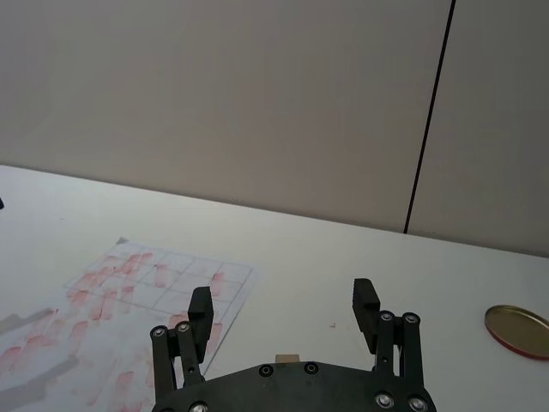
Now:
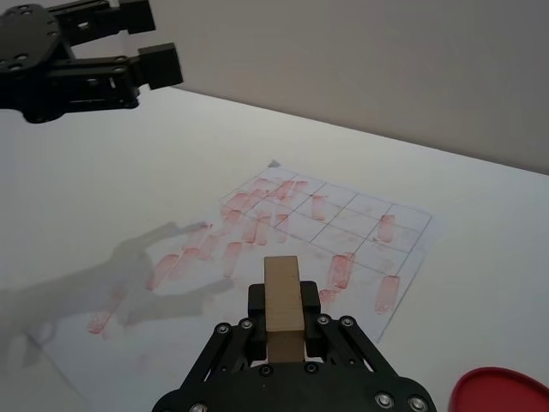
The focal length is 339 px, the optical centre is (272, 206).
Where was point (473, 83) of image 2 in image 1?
[274, 161]
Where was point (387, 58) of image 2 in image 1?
[211, 143]
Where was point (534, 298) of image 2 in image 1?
[314, 318]
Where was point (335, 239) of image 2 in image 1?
[174, 301]
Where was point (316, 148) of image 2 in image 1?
[162, 219]
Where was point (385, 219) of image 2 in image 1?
[216, 277]
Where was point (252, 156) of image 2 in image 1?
[101, 235]
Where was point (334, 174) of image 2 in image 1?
[176, 243]
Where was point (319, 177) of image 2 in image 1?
[163, 247]
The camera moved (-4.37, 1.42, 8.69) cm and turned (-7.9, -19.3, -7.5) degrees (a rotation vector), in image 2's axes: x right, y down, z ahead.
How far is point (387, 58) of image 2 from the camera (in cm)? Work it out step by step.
Same point in image 1: (211, 143)
Lens distortion: small
Without the rotation = (211, 143) rotated by (7.9, 19.3, 7.5) degrees = (338, 93)
Shift in x = 338 − 387 = -49 px
Pixels from centre = 338 − 272 = 66 px
Depth = (focal length × move right − pixels from centre × move ahead) ÷ shift = (339 × (-4.37) − 66 × 8.69) ÷ (-49) = (-1481.43 − 573.54) ÷ (-49) = -2054.97 ÷ (-49) = 41.9 cm
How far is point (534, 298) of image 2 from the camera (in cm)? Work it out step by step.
Same point in image 1: (314, 318)
Lens distortion: small
Without the rotation = (314, 318) rotated by (7.9, 19.3, 7.5) degrees = (422, 289)
Shift in x = 422 − 534 = -112 px
Pixels from centre = 422 − 272 = 150 px
Depth = (focal length × move right − pixels from centre × move ahead) ÷ shift = (339 × (-4.37) − 150 × 8.69) ÷ (-112) = (-1481.43 − 1303.5) ÷ (-112) = -2784.93 ÷ (-112) = 24.9 cm
